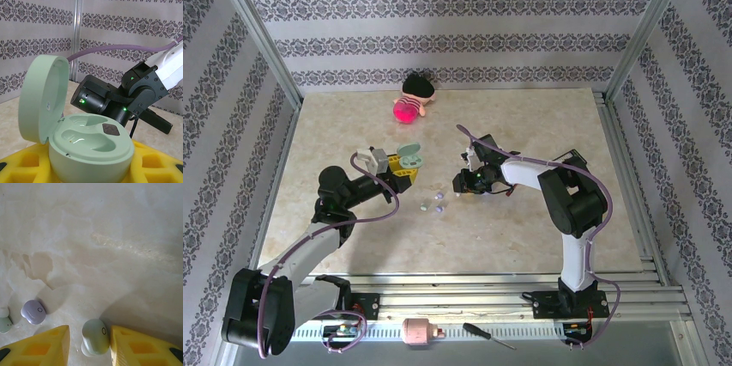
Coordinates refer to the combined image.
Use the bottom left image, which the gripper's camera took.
Fingertips to the paler mint earbud at (3,322), what's the distance? 4.5 inches
Fingertips to the lavender earbud at (33,311), what's the distance? 2.1 inches
